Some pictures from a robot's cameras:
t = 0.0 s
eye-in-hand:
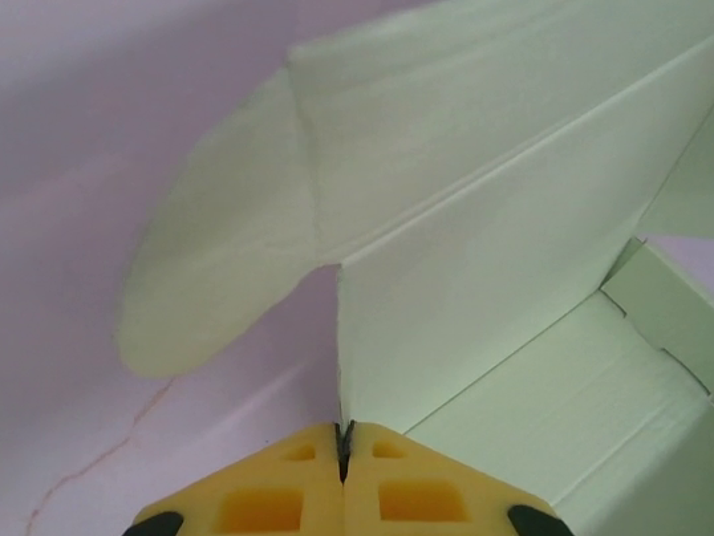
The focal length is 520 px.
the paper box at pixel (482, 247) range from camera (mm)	128
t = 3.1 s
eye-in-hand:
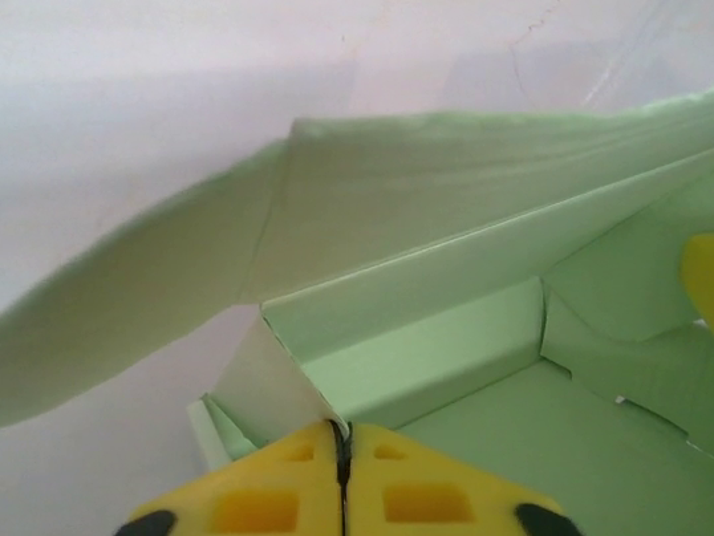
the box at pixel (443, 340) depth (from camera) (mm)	193
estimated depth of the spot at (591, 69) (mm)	375
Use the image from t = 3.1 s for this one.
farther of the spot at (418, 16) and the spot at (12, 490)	spot at (418, 16)
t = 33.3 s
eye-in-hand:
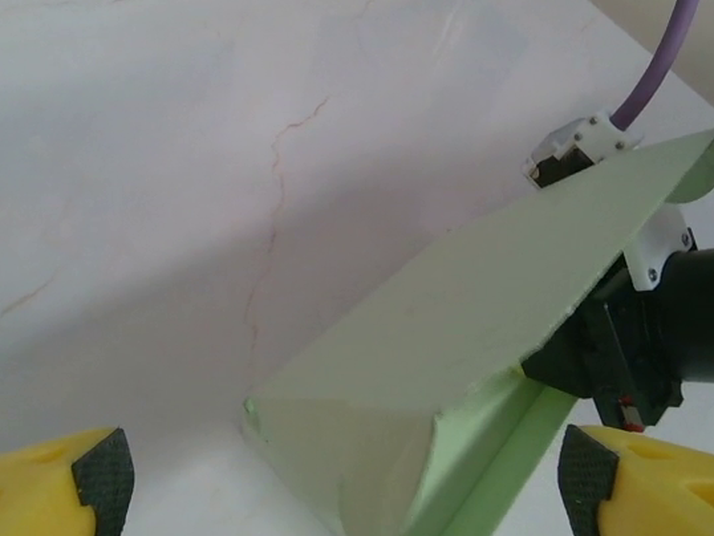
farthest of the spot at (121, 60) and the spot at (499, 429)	spot at (121, 60)
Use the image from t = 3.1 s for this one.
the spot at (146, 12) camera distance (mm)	288
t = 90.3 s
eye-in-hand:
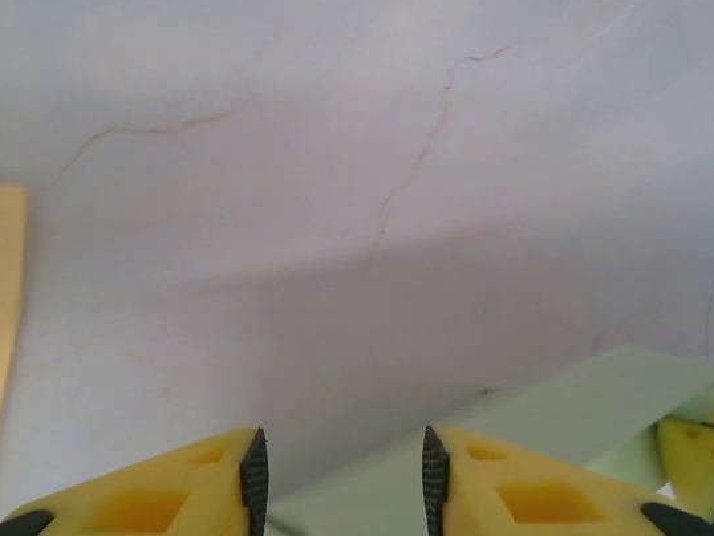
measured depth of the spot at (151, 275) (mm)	244
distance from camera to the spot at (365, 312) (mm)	284
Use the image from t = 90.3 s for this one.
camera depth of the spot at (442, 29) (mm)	368
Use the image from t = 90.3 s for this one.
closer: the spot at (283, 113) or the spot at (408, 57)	spot at (283, 113)
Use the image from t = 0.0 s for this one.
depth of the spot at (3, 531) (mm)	177
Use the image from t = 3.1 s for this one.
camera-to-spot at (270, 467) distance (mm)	74
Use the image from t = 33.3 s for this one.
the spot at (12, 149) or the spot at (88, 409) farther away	spot at (12, 149)
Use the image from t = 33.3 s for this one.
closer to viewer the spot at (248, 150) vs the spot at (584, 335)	spot at (584, 335)
